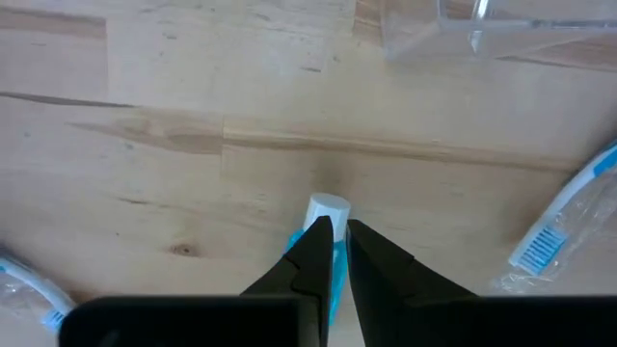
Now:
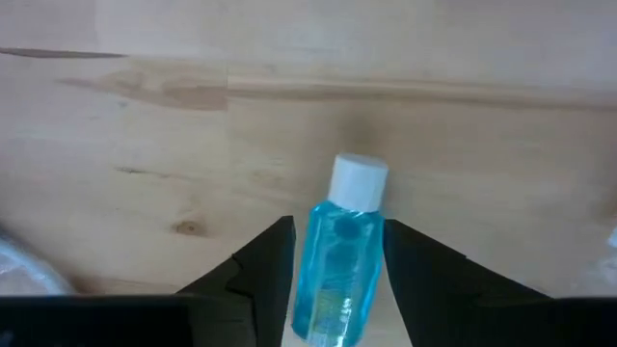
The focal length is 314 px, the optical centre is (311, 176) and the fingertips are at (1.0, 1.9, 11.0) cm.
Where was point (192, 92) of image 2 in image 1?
[191, 138]
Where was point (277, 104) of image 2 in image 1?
[263, 152]
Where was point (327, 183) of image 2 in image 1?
[302, 216]
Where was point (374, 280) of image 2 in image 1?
[339, 289]
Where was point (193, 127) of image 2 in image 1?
[191, 167]
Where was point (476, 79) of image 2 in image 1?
[418, 139]
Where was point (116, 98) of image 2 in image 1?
[122, 141]
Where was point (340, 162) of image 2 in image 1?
[314, 199]
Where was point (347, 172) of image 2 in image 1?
[319, 208]
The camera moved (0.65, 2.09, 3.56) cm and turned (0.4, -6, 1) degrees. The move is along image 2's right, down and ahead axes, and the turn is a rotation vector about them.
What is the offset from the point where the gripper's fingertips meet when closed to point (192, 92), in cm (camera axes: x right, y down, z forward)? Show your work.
Same point in image 1: (191, 138)
Lens distortion: small
Without the rotation = (191, 138) rotated by (-0.4, 6, -1) degrees = (227, 143)
Parallax in y = 143 − 92 = 51 px
Pixels from centre = 143 − 176 = -33 px
Depth = (focal length × move down − pixels from centre × move ahead) / parallax = (314 × 2.09 − (-33) × 3.56) / 51 = (656.26 − (-117.48)) / 51 = 773.74 / 51 = 15.2 cm
Right of the camera = (x − centre x) × depth / focal length = (192 − 311) × 15.2 / 314 = -5.8 cm
Down from the camera = (y − centre y) × depth / focal length = (92 − 176) × 15.2 / 314 = -4.1 cm
From the fingertips = (right, down, depth) − fingertips = (-5.8, -4.1, 15.2) − (1.0, 1.9, 11.0) = (-6.8, -6.0, 4.2) cm
If I closed now, would that point be between the fingertips? no
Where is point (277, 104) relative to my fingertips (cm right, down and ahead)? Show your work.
Same point in image 1: (263, 152)
Lens distortion: small
Without the rotation = (263, 152) rotated by (-0.4, 6, -1) degrees = (296, 155)
Parallax in y = 155 − 104 = 51 px
Pixels from centre = 155 − 176 = -21 px
Depth = (focal length × move down − pixels from centre × move ahead) / parallax = (314 × 2.09 − (-21) × 3.56) / 51 = (656.26 − (-74.76)) / 51 = 731.02 / 51 = 14.3 cm
Right of the camera = (x − centre x) × depth / focal length = (277 − 311) × 14.3 / 314 = -1.5 cm
Down from the camera = (y − centre y) × depth / focal length = (104 − 176) × 14.3 / 314 = -3.3 cm
From the fingertips = (right, down, depth) − fingertips = (-1.5, -3.3, 14.3) − (1.0, 1.9, 11.0) = (-2.5, -5.2, 3.3) cm
If I closed now, would that point be between the fingertips? no
